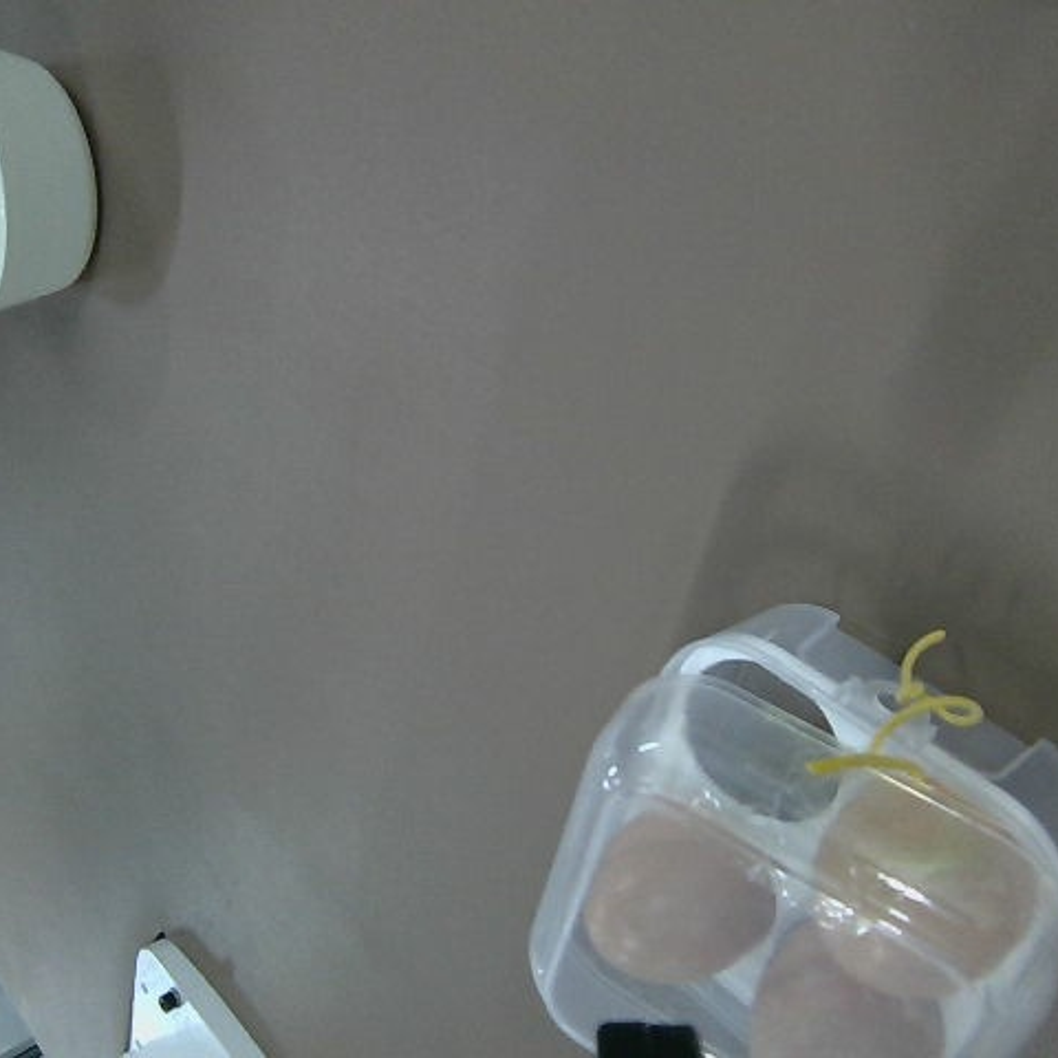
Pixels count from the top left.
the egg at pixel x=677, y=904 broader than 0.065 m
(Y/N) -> N
